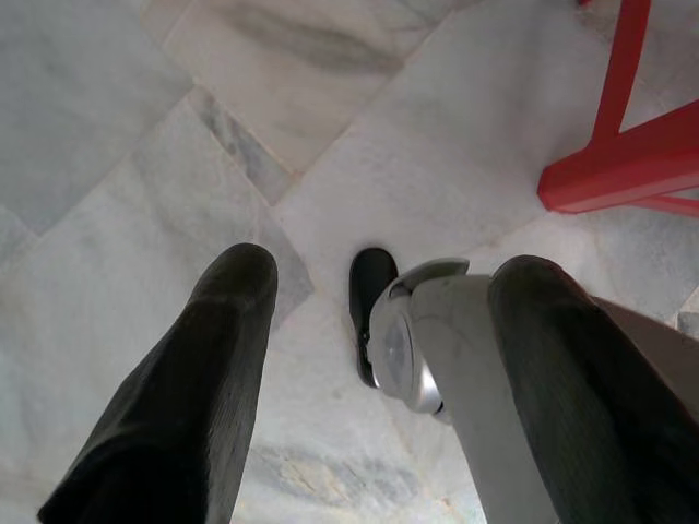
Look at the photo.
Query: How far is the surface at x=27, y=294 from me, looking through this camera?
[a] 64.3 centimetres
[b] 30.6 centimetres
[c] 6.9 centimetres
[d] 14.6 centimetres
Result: a
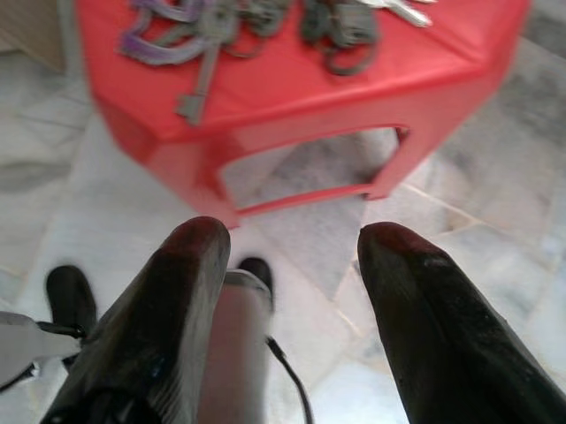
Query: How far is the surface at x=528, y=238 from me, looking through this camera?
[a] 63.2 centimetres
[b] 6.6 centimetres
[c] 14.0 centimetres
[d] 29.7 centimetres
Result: a
